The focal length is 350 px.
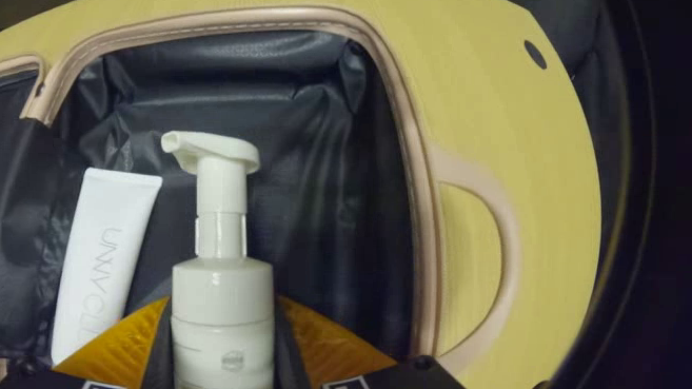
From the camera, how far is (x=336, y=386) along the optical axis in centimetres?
8.3

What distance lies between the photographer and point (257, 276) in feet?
0.384

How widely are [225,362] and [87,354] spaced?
4.7cm

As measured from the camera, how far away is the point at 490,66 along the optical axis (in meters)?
0.313

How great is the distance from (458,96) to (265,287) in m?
0.257

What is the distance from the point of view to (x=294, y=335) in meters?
0.116

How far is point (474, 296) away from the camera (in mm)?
238

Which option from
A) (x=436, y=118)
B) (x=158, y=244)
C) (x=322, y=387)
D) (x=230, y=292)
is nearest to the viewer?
(x=322, y=387)

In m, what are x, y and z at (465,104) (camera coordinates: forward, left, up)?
(0.291, -0.112, 0.085)

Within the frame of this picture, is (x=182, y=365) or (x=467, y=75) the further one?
(x=467, y=75)

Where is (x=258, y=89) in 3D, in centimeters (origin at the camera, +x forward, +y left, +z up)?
(25.9, 6.6, 9.6)

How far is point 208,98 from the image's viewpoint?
0.252m

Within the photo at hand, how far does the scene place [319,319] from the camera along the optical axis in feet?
0.428

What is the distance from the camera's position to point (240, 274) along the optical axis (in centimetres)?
11.2

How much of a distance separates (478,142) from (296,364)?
0.805 ft

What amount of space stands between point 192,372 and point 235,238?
60 mm

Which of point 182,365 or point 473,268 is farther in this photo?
point 473,268

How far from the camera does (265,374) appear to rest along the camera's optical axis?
0.108 m

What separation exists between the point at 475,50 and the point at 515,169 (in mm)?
146

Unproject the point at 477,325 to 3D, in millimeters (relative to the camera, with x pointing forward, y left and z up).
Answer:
(230, -108, -107)

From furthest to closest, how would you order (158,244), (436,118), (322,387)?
(436,118), (158,244), (322,387)

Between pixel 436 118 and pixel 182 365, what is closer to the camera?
pixel 182 365

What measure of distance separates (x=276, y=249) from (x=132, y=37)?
209 mm
